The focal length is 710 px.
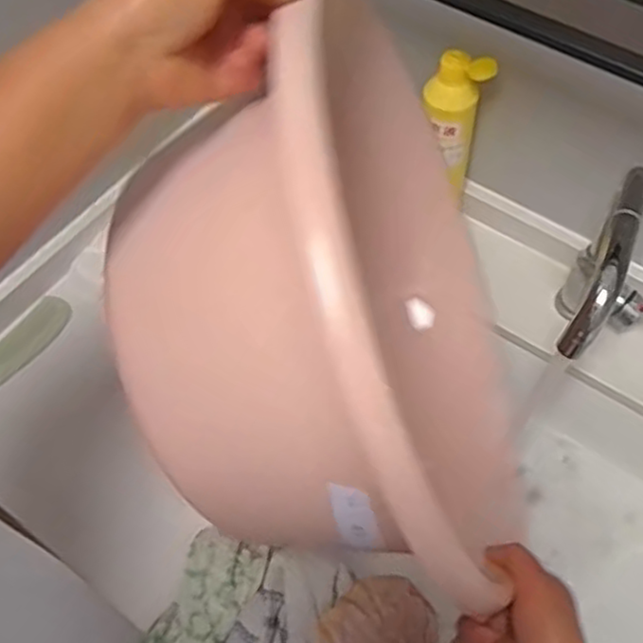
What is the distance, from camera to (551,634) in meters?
0.428

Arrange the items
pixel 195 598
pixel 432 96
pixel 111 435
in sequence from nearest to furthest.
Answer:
pixel 195 598 → pixel 432 96 → pixel 111 435

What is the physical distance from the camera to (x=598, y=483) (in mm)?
787

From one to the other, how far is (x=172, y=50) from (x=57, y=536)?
66.8cm

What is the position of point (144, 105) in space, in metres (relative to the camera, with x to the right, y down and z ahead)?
(-0.089, -0.108, 0.363)

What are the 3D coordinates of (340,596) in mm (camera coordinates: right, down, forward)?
(16, 227, 584)

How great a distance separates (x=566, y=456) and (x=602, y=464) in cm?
4.0

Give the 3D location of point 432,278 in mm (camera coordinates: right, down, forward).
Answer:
(110, -42, 702)

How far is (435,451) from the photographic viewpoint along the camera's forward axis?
766 mm

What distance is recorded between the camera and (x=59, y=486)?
0.843 m

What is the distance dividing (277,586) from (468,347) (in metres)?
0.315

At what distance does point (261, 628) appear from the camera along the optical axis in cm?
56.4

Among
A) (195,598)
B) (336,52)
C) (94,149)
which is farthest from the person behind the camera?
(195,598)

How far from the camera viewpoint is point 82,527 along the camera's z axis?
0.858 m

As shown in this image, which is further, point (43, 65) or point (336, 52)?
point (336, 52)

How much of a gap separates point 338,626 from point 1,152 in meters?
0.410

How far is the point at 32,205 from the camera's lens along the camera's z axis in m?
0.363

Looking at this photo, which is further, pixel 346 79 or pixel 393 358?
pixel 393 358

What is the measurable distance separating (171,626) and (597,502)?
474mm

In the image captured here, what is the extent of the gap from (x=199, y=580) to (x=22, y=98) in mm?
417

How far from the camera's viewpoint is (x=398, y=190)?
2.028ft

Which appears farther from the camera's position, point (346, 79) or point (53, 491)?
point (53, 491)

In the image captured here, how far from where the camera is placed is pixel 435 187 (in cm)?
64.2
